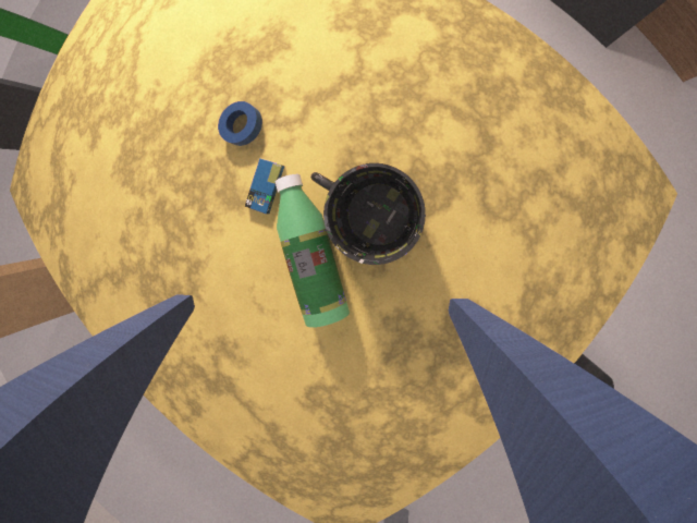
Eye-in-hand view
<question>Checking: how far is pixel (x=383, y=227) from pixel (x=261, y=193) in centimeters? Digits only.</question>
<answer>15.5</answer>
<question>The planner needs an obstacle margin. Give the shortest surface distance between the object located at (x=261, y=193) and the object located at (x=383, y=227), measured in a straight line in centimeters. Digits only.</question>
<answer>5.8</answer>
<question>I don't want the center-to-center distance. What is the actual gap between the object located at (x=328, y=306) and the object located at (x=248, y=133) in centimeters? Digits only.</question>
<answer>7.7</answer>
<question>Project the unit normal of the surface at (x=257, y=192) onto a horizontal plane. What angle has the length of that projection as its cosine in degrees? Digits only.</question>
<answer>90</answer>
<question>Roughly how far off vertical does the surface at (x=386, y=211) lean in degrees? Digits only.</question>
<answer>90</answer>
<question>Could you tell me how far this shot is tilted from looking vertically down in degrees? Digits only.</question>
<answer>12</answer>
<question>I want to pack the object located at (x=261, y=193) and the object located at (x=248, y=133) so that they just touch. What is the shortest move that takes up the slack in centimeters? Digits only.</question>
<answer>3.1</answer>
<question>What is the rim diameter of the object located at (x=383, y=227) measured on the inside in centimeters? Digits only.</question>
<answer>8.8</answer>
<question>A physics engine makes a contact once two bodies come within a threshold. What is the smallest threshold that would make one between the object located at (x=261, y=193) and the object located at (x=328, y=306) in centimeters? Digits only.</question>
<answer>1.2</answer>
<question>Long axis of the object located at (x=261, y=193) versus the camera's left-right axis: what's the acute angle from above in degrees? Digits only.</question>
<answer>71</answer>
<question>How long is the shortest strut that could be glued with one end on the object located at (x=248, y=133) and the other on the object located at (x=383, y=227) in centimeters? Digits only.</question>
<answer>11.0</answer>
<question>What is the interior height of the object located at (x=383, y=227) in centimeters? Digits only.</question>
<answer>7.8</answer>
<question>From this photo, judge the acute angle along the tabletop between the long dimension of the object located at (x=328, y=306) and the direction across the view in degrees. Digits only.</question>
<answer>74</answer>
